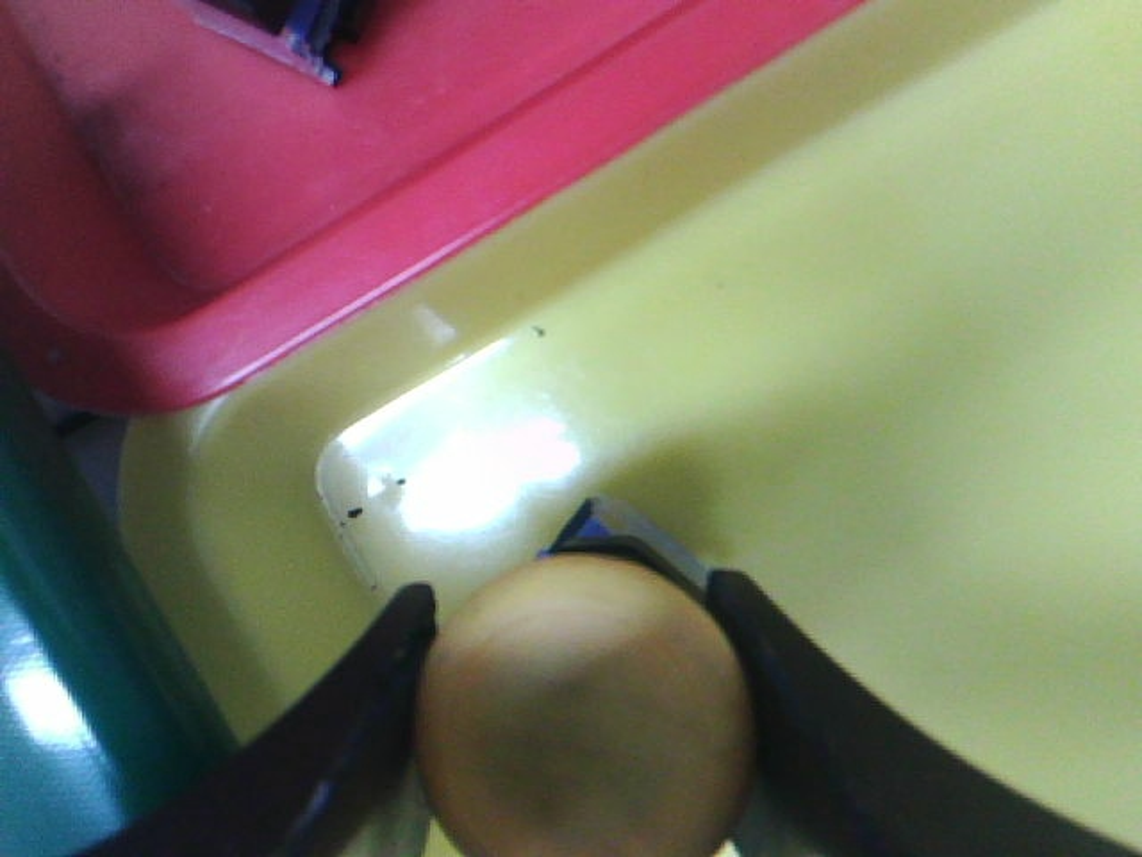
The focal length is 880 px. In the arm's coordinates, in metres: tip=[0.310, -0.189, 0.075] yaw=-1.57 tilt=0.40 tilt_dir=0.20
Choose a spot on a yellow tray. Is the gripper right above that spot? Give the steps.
Yellow tray: at (830, 329)
Going straight down, the gripper lands at: (587, 649)
Error right in the picture ~ 0.044 m
Error up in the picture ~ 0.048 m
Picture right, in the arm's axes = (cos(yaw), sin(yaw)) = (cos(-1.57), sin(-1.57)) = (0.001, -1.000)
Picture up, in the arm's axes = (-sin(yaw), cos(yaw)) = (1.000, 0.001)
Move = error right * picture right + error up * picture up = 0.044 * (0.001, -1.000) + 0.048 * (1.000, 0.001) = (0.048, -0.044) m
Target = tip + move = (0.310, -0.189) + (0.048, -0.044) = (0.358, -0.233) m
Distance to move = sqrt(0.048**2 + (-0.044)**2) = 0.065 m
Lined up (within 0.02 m)? 0.065 >= 0.02, so no
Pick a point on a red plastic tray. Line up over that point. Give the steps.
Red plastic tray: at (207, 204)
Going straight down, the gripper lands at: (587, 649)
Error right in the picture ~ -0.079 m
Error up in the picture ~ 0.076 m
Picture right, in the arm's axes = (cos(yaw), sin(yaw)) = (cos(-1.57), sin(-1.57)) = (0.001, -1.000)
Picture up, in the arm's axes = (-sin(yaw), cos(yaw)) = (1.000, 0.001)
Move = error right * picture right + error up * picture up = -0.079 * (0.001, -1.000) + 0.076 * (1.000, 0.001) = (0.076, 0.079) m
Target = tip + move = (0.310, -0.189) + (0.076, 0.079) = (0.386, -0.110) m
Distance to move = sqrt(0.076**2 + 0.079**2) = 0.110 m
Lined up before the move (within 0.02 m)? 0.110 >= 0.02, so no
